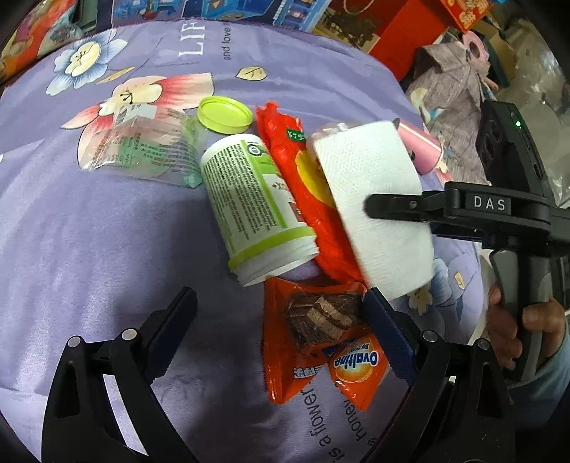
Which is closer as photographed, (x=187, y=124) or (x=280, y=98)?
(x=187, y=124)

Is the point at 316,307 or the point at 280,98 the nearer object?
the point at 316,307

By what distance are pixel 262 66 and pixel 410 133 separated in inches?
9.48

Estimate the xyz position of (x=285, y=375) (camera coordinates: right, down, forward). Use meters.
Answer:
(0.004, 0.084, 0.109)

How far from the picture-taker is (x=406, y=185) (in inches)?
5.47

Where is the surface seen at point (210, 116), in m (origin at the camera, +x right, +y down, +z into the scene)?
(-0.067, -0.112, 0.185)

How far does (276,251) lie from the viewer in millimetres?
120

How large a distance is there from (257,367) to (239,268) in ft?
0.223

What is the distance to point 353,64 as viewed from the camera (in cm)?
35.3

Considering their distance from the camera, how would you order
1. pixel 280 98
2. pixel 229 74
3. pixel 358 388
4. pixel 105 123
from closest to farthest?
1. pixel 358 388
2. pixel 105 123
3. pixel 229 74
4. pixel 280 98

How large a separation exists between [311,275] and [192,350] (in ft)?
0.334

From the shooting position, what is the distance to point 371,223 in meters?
0.140

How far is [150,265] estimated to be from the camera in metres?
0.124

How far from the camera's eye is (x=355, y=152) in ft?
0.481

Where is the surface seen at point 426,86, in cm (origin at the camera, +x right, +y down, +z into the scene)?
(43.9, -43.4, 43.1)

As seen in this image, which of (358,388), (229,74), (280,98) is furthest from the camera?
(280,98)

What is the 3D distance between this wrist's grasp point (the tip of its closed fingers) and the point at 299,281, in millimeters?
33

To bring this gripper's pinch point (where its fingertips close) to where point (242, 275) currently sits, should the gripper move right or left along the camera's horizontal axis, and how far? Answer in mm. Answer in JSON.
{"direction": "left", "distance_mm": 21}

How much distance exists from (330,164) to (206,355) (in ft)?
0.503

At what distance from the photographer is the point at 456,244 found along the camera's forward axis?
0.286 meters

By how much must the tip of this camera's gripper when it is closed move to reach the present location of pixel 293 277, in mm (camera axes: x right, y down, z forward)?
(10, -1, 29)

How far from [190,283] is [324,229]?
98 millimetres

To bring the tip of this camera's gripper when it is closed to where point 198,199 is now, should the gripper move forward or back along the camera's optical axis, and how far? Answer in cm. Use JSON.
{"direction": "forward", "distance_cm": 2.4}

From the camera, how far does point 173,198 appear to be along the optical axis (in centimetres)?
14.7

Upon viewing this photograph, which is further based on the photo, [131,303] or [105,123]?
[105,123]

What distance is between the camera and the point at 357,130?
14.6 centimetres
